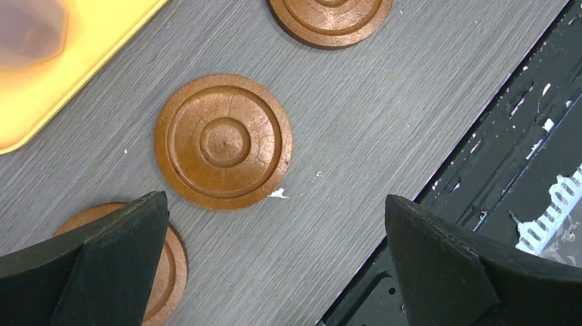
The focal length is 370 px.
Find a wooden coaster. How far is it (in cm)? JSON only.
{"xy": [224, 143], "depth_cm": 30.2}
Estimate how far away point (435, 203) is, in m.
0.334
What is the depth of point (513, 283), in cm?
6.8
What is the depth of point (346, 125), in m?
0.321
